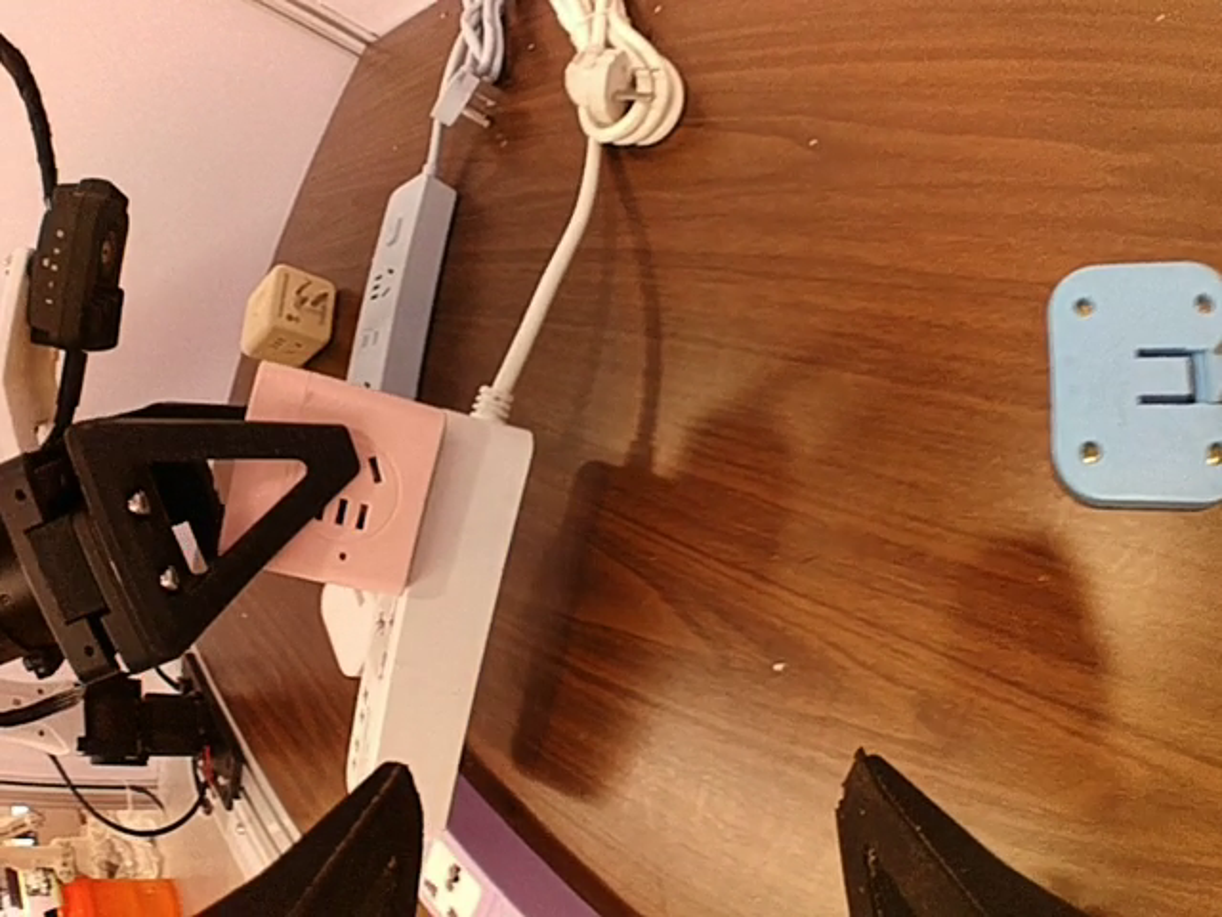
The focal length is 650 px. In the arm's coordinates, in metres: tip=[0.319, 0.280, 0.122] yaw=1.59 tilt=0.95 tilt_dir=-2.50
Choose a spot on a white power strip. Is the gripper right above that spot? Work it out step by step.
White power strip: at (449, 612)
Going straight down, the gripper lands at: (863, 720)
Gap right in the picture ≈ -0.104 m
Gap up in the picture ≈ 0.037 m
Picture right, in the arm's axes = (cos(yaw), sin(yaw)) = (cos(1.59), sin(1.59)) = (-0.019, 1.000)
Picture up, in the arm's axes = (-sin(yaw), cos(yaw)) = (-1.000, -0.019)
Move = gap right × picture right + gap up × picture up = -0.104 × (-0.019, 1.000) + 0.037 × (-1.000, -0.019) = (-0.035, -0.105) m
New position = tip + move = (0.319, 0.280) + (-0.035, -0.105) = (0.284, 0.175) m
Distance to move = √((-0.035)² + (-0.105)²) = 0.111 m
Lined up (within 0.02 m)? 0.111 ≥ 0.02, so no
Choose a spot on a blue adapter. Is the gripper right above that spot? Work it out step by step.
Blue adapter: at (1138, 381)
Going straight down, the gripper lands at: (863, 720)
Gap right in the picture ≈ 0.094 m
Gap up in the picture ≈ 0.078 m
Picture right, in the arm's axes = (cos(yaw), sin(yaw)) = (cos(1.59), sin(1.59)) = (-0.019, 1.000)
Picture up, in the arm's axes = (-sin(yaw), cos(yaw)) = (-1.000, -0.019)
Move = gap right × picture right + gap up × picture up = 0.094 × (-0.019, 1.000) + 0.078 × (-1.000, -0.019) = (-0.080, 0.093) m
New position = tip + move = (0.319, 0.280) + (-0.080, 0.093) = (0.239, 0.373) m
Distance to move = √((-0.080)² + 0.093²) = 0.123 m
Lined up (within 0.02 m)? 0.123 ≥ 0.02, so no
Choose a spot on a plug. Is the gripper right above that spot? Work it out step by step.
Plug: at (335, 503)
Going straight down, the gripper lands at: (863, 720)
Gap right in the picture ≈ -0.102 m
Gap up in the picture ≈ 0.064 m
Picture right, in the arm's axes = (cos(yaw), sin(yaw)) = (cos(1.59), sin(1.59)) = (-0.019, 1.000)
Picture up, in the arm's axes = (-sin(yaw), cos(yaw)) = (-1.000, -0.019)
Move = gap right × picture right + gap up × picture up = -0.102 × (-0.019, 1.000) + 0.064 × (-1.000, -0.019) = (-0.062, -0.103) m
New position = tip + move = (0.319, 0.280) + (-0.062, -0.103) = (0.257, 0.177) m
Distance to move = √((-0.062)² + (-0.103)²) = 0.120 m
Lined up (within 0.02 m)? 0.120 ≥ 0.02, so no
